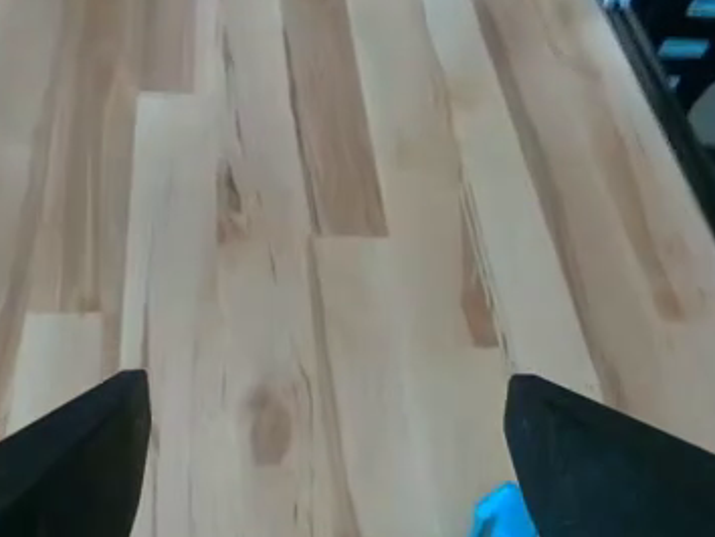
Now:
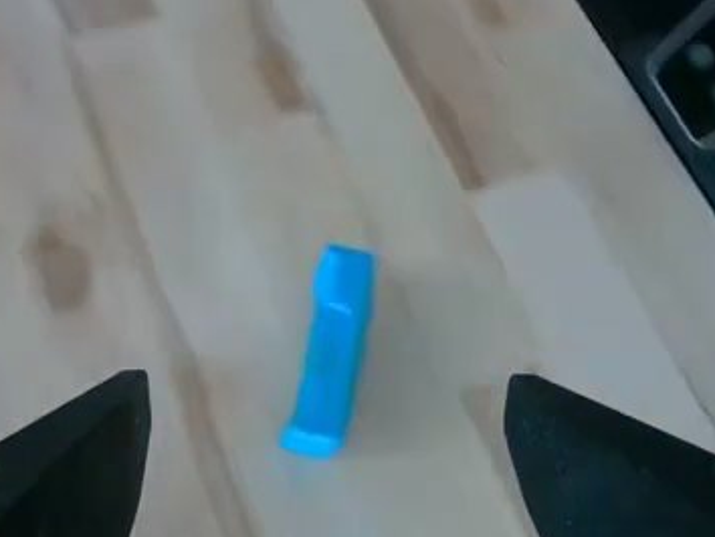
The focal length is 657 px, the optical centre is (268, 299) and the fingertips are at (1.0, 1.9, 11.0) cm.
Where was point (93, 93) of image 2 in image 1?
[323, 286]
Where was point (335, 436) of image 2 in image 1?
out of view
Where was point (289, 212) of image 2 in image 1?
[465, 433]
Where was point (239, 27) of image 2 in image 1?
[453, 268]
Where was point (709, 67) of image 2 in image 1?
out of view
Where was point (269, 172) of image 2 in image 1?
[454, 392]
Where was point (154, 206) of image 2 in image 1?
[353, 395]
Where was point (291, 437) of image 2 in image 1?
out of view
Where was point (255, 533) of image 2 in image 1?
out of view
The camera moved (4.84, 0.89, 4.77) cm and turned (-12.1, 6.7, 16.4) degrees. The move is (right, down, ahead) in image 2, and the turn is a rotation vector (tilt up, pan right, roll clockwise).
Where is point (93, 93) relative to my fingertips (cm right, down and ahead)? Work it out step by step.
Match in image 1: (323, 286)
Lens distortion: small
Without the rotation = (323, 286) rotated by (12.1, -6.7, -16.4) degrees = (221, 142)
Disparity in x = 221 - 93 = 128 px
Pixels from centre = 221 - 268 = -47 px
Depth = (focal length * move right - pixels from centre * move ahead) / disparity = (657 * 4.84 - (-47) * 4.77) / 128 = (3179.88 - (-224.19)) / 128 = 3404.07 / 128 = 26.6 cm
Right of the camera = (x - centre x) * depth / focal length = (93 - 268) * 26.6 / 657 = -7.1 cm
Down from the camera = (y - centre y) * depth / focal length = (93 - 299) * 26.6 / 657 = -8.3 cm
Offset = (right, down, depth) - fingertips = (-7.1, -8.3, 26.6) - (1.0, 1.9, 11.0) = (-8.1, -10.2, 15.6) cm
Between the fingers? no
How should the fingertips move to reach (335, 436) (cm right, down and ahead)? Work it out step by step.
Match in image 1: out of view, so can't triangulate
Depth by eye ≈ 18.9 cm
Right of the camera = (x - centre x) * depth / focal length = (335 - 268) * 18.9 / 657 = 1.9 cm
Down from the camera = (y - centre y) * depth / focal length = (436 - 299) * 18.9 / 657 = 3.9 cm
Offset = (right, down, depth) - fingertips = (1.9, 3.9, 18.9) - (1.0, 1.9, 11.0) = (0.9, 2.0, 7.9) cm
Between the fingers? no
